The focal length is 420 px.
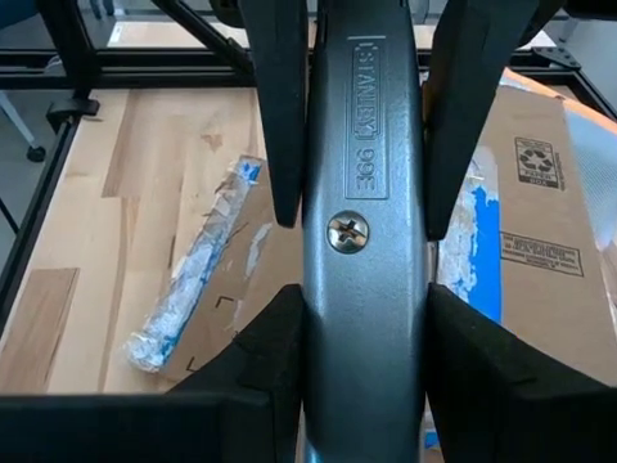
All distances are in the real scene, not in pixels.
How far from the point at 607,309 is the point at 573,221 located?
6.7cm

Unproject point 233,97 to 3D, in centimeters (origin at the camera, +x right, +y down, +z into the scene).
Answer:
(-10.5, -18.8, 58.8)

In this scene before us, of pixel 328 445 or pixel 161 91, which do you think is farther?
pixel 161 91

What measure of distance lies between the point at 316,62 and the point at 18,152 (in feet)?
6.425

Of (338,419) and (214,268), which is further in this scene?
(214,268)

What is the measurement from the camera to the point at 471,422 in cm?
7.1

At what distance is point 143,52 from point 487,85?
2.049 ft

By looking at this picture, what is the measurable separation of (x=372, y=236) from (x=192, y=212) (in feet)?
1.281

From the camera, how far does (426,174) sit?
0.100 metres

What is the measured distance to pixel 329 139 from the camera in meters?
0.101

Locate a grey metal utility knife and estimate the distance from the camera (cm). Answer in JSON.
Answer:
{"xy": [356, 193], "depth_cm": 9.7}

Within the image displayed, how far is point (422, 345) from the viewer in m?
0.090

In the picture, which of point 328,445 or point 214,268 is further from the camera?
point 214,268

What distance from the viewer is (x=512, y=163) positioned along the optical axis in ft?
1.029

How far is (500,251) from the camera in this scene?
0.862ft

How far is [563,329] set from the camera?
9.08 inches

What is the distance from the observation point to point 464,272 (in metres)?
0.251

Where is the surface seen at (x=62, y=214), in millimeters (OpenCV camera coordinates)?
(-261, -18, 448)
